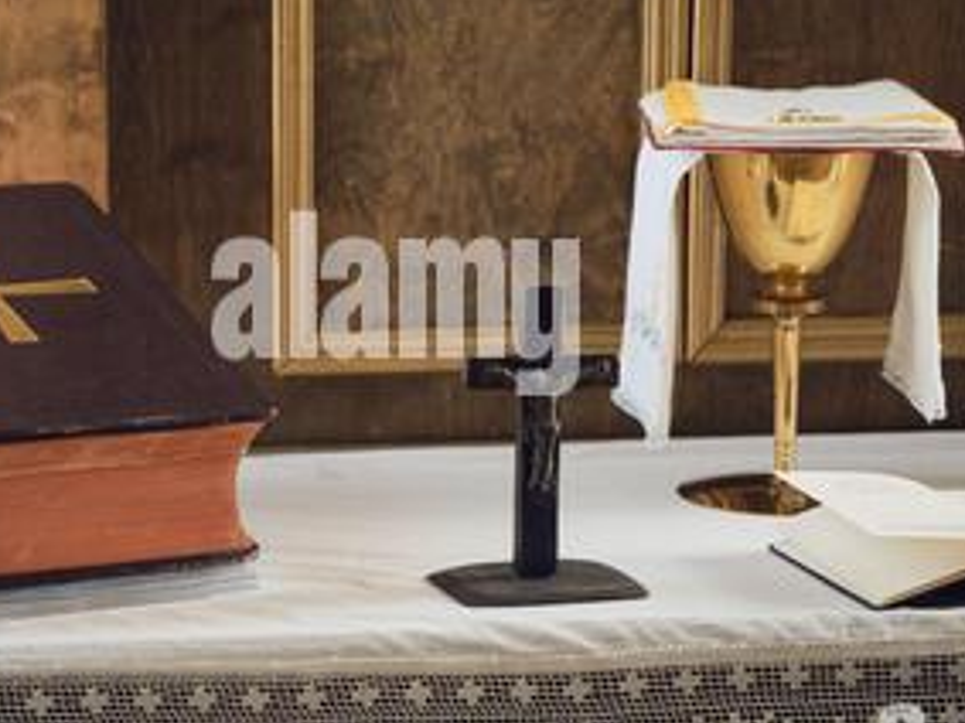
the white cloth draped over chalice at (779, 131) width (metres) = 0.20
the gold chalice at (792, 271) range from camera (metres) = 2.25
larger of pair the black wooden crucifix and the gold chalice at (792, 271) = gold chalice
